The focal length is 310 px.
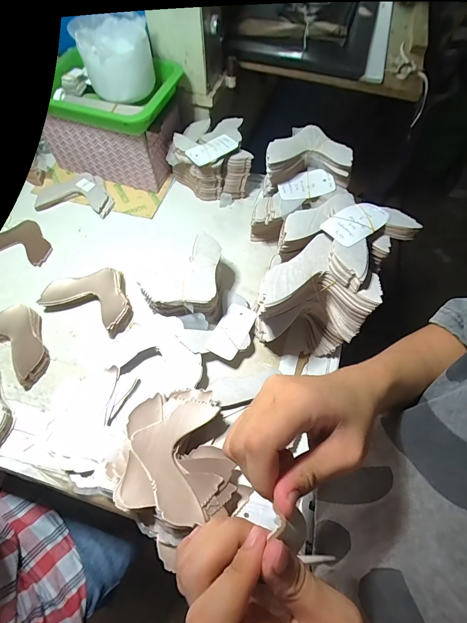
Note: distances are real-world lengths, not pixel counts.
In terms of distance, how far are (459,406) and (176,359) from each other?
37.9cm

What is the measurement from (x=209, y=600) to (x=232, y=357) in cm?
36.5

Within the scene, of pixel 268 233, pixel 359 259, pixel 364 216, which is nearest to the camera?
pixel 359 259

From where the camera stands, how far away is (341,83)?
0.711m

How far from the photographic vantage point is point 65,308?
0.573 meters

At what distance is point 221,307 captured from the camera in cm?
56.6

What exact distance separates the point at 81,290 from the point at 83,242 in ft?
0.497

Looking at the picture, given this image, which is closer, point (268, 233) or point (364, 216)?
point (364, 216)

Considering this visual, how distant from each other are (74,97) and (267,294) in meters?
0.561

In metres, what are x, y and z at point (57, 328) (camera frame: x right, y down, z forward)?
(-0.313, 0.030, 0.559)

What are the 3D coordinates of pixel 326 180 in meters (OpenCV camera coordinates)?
(0.168, -0.237, 0.567)

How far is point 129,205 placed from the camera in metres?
0.703

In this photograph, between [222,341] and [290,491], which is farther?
[222,341]

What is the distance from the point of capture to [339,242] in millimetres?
399

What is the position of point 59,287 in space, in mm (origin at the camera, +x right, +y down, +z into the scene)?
(-307, -42, 556)

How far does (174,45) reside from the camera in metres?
0.599

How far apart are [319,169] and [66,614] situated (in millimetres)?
881

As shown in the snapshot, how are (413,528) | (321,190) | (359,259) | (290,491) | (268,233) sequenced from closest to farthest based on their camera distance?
1. (290,491)
2. (413,528)
3. (359,259)
4. (321,190)
5. (268,233)

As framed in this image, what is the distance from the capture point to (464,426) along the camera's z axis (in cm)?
22.0

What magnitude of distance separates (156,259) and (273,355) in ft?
1.011

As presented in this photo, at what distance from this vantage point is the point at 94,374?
0.509m

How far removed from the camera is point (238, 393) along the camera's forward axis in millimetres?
491

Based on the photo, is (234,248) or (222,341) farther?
(234,248)
